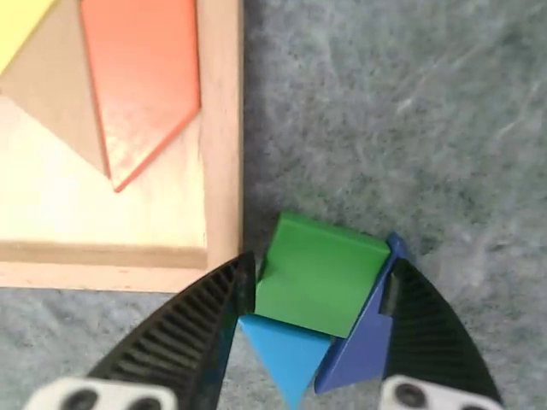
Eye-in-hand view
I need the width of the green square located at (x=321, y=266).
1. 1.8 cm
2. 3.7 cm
2
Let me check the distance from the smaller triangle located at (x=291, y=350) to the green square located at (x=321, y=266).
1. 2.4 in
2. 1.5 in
2
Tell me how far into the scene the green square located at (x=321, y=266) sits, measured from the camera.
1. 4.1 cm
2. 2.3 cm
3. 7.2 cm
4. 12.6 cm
4
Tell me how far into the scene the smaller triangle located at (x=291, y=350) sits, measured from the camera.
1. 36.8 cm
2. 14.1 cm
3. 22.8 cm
2
